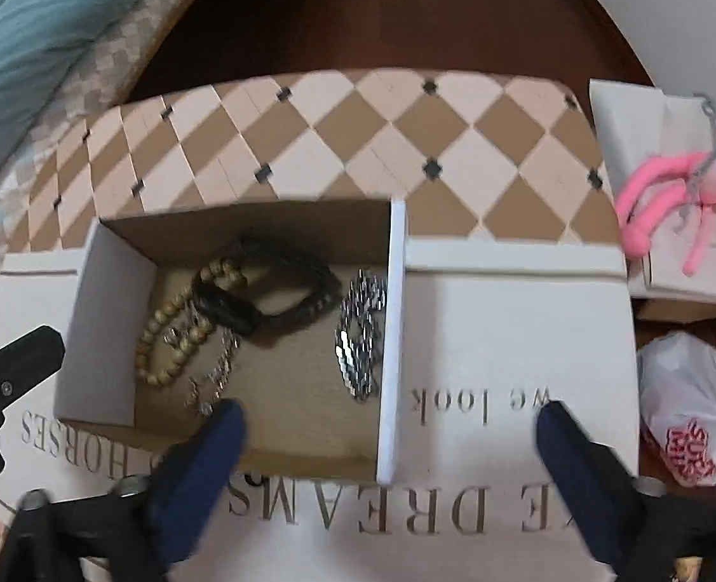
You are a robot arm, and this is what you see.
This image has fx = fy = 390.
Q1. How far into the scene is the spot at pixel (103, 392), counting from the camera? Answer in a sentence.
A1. The spot at pixel (103, 392) is at a depth of 19.6cm.

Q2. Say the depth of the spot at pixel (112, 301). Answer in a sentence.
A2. The spot at pixel (112, 301) is at a depth of 20.8cm.

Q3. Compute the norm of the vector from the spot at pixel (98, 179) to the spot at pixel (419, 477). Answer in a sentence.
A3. The real-world distance between the spot at pixel (98, 179) and the spot at pixel (419, 477) is approximately 36.5cm.

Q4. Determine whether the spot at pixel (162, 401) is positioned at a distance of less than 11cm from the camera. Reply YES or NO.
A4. NO

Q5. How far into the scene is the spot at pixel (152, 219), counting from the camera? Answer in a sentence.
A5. The scene depth at the spot at pixel (152, 219) is 19.3cm.

